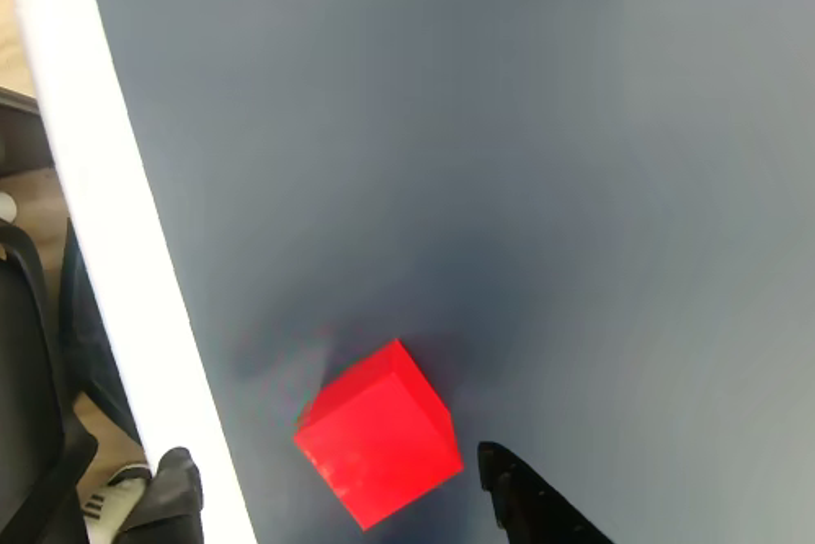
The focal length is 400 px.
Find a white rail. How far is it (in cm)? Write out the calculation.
Pixel: (120, 231)
Edges: (92, 283), (170, 260)
Size in the image = √((170 − 92)² + (283 − 260)²) = 81 px
Real size ≈ 3.1 cm
Distance = focal length × real size / size in the image = 400 × 3.1 / 81 = 15.3 cm
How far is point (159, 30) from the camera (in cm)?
13.4
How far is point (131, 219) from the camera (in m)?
0.145
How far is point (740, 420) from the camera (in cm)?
15.8
